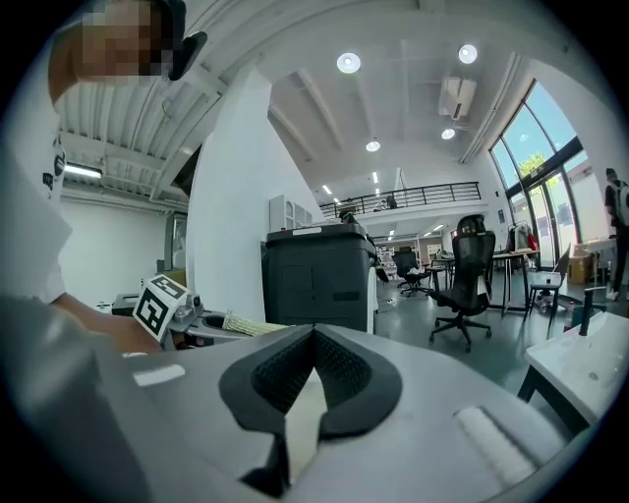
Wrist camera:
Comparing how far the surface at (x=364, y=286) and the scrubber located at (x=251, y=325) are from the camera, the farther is the surface at (x=364, y=286).
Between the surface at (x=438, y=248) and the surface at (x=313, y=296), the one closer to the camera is the surface at (x=313, y=296).
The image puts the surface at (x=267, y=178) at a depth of 2031 millimeters.
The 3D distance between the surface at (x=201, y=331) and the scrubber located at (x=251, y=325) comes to 77 millimeters.
